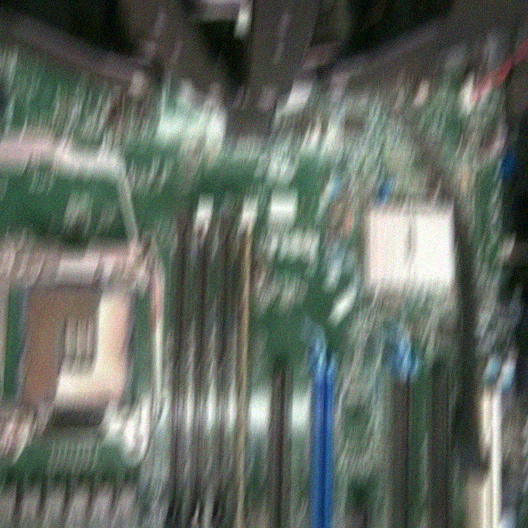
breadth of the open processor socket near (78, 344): 1.8 in
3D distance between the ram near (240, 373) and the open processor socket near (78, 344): 3.0 in
